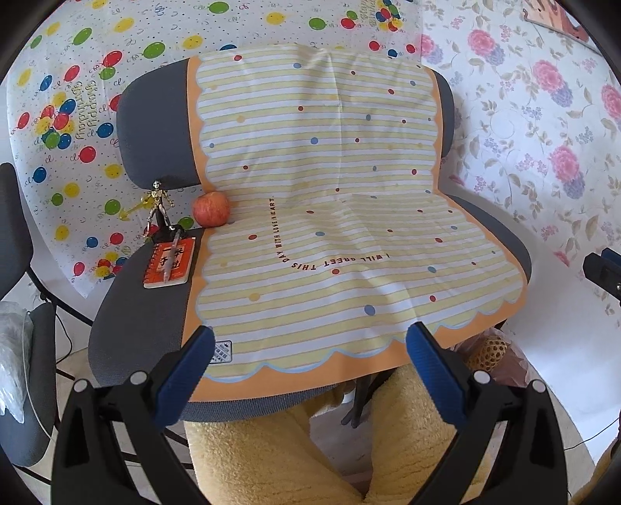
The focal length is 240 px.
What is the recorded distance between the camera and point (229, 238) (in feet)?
1.338

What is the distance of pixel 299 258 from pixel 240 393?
0.206m

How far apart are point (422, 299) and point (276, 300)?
19.1 cm

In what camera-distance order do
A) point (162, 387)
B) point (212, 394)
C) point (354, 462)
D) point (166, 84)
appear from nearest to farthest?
1. point (162, 387)
2. point (212, 394)
3. point (166, 84)
4. point (354, 462)

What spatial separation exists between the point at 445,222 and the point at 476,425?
0.492 metres

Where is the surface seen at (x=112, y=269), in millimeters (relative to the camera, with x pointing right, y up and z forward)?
(-602, -23, 545)

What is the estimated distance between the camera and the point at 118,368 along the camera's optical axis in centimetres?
20.4

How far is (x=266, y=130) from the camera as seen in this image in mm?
389

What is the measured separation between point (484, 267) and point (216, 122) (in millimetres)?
550

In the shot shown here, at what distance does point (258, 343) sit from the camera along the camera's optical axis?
0.252 m

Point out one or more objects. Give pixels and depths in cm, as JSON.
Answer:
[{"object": "small figurine", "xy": [159, 208], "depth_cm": 38.2}, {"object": "pen", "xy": [170, 262], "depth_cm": 33.2}, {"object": "yellow striped cloth", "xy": [330, 233], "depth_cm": 39.4}, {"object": "grey chair", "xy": [136, 334], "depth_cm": 24.4}, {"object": "fluffy yellow cloth", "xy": [295, 455], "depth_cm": 22.9}, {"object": "apple", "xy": [210, 209], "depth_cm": 41.1}]

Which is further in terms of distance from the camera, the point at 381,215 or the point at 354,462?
the point at 354,462

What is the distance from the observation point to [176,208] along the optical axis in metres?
0.569

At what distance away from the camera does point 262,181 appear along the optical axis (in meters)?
0.457

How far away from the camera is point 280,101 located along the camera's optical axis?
14.38 inches

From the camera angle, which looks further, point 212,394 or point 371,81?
point 371,81

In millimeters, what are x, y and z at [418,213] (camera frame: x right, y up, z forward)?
(238, 107, 479)

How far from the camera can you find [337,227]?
0.419m
